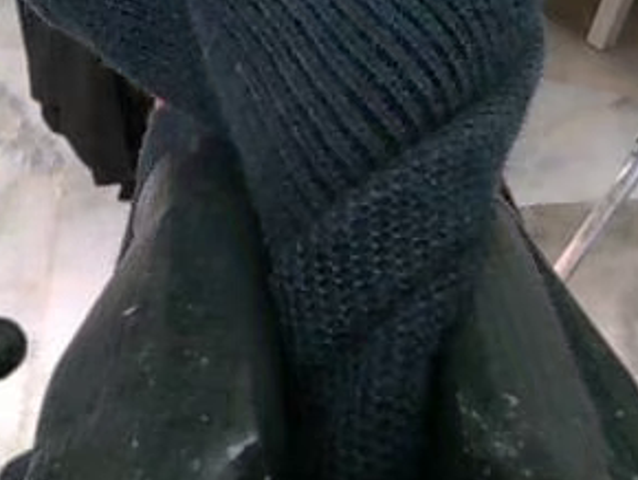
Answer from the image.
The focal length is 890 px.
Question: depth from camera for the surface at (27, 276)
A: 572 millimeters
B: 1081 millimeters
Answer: B

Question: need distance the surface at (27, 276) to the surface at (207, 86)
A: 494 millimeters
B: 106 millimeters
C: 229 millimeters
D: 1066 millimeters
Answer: D

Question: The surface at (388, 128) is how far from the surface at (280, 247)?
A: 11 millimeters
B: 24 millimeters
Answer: A

